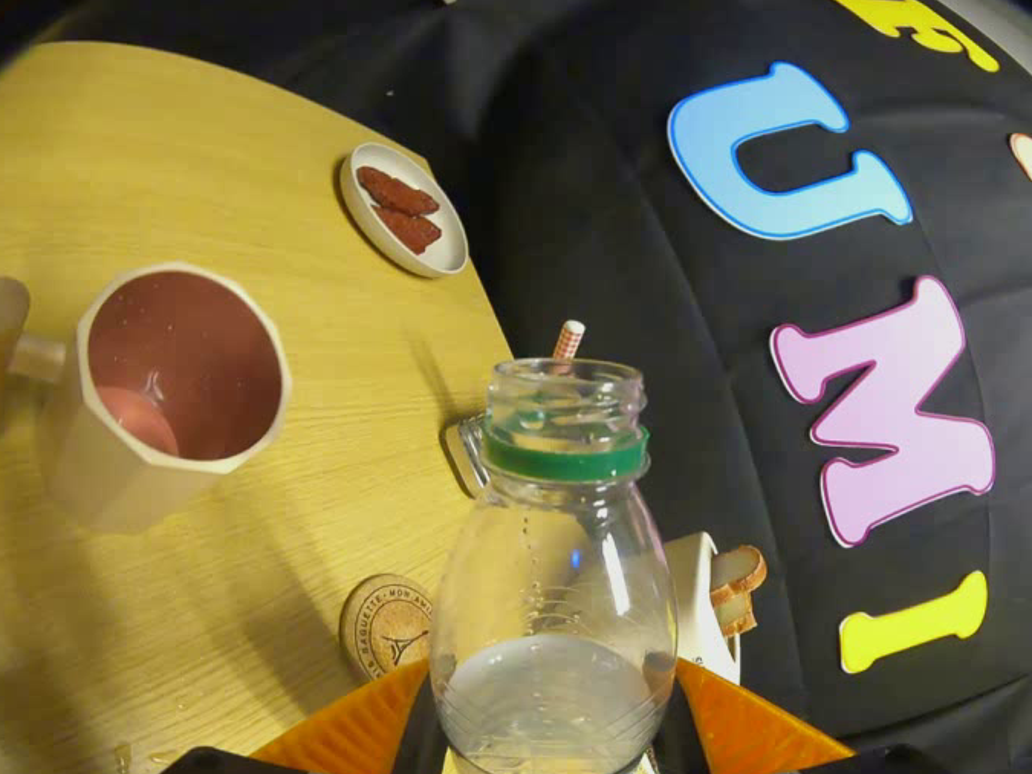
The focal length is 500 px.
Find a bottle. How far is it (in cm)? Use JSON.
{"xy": [555, 606], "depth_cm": 9.3}
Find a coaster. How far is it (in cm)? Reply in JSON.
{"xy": [384, 624], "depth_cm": 27.3}
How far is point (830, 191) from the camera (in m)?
0.501
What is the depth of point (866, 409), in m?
0.572
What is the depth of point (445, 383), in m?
0.468
